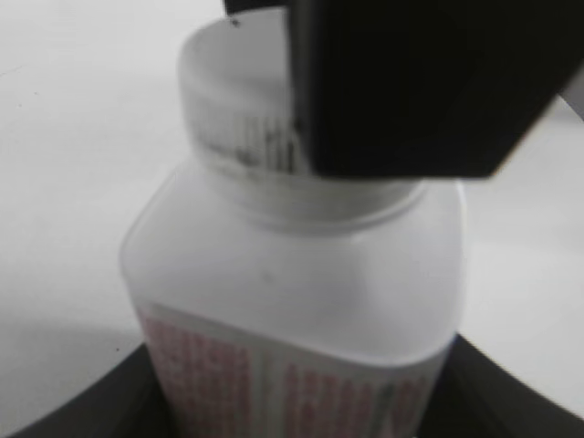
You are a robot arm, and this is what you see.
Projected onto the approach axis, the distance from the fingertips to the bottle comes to 3 cm.
